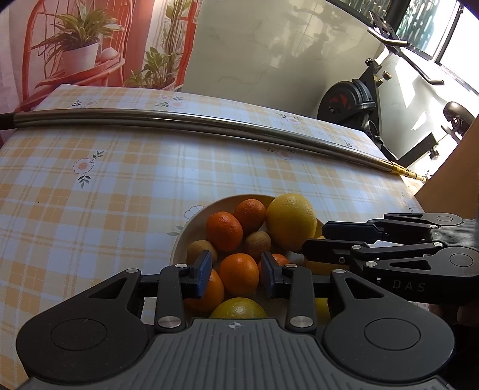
I'm curious how wide the orange at [223, 228] is.
3.9 cm
What's the depth to the orange at [223, 228]?
20.5 cm
